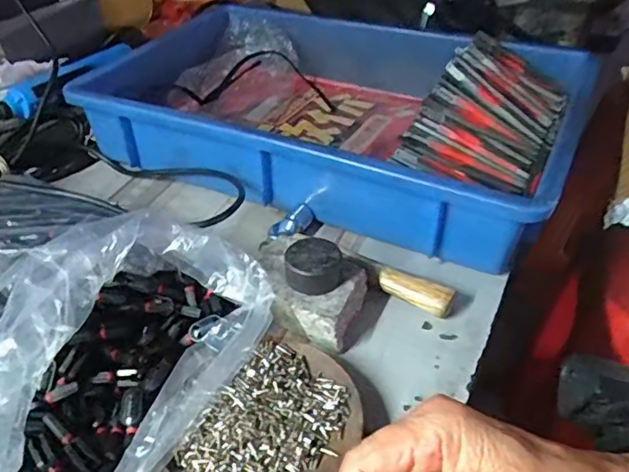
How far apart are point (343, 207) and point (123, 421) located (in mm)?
264

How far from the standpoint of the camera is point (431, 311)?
1.291 ft

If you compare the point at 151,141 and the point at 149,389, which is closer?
the point at 149,389

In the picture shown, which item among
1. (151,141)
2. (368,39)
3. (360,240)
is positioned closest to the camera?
(360,240)

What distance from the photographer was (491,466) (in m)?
0.226

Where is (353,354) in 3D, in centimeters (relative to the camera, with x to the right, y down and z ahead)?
(2.6, 7.9, 37.0)

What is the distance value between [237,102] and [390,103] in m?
0.176

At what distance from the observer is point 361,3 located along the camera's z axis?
726mm

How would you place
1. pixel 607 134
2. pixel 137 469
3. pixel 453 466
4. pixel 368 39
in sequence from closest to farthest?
pixel 453 466, pixel 137 469, pixel 368 39, pixel 607 134

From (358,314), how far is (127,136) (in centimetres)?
28.2

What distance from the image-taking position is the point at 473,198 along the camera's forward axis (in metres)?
0.382

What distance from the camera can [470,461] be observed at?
22.9cm

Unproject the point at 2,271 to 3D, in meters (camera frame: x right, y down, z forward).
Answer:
(-0.201, 0.023, 0.344)

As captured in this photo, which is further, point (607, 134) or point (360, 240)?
point (607, 134)

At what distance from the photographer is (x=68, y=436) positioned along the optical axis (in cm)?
28.7

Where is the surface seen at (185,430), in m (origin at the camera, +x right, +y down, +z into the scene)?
(-0.072, 0.109, 0.300)

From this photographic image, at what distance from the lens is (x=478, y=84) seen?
1.661 ft

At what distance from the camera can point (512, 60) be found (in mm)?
577

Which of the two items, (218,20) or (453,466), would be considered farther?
(218,20)

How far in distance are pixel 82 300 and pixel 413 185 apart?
0.235m

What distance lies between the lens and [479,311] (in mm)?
403

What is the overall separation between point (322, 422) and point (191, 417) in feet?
0.246

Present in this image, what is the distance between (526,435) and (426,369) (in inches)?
4.84
